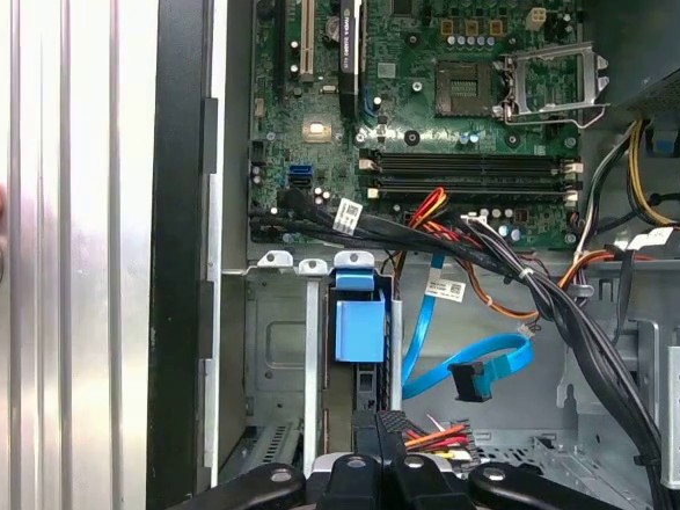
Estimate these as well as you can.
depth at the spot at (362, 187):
33.9cm
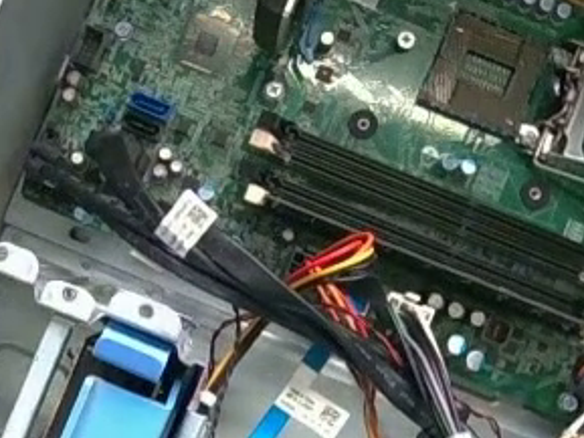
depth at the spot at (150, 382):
18.9cm
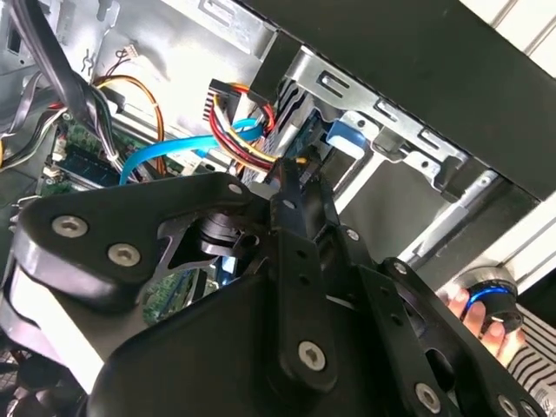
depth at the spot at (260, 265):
9.6cm
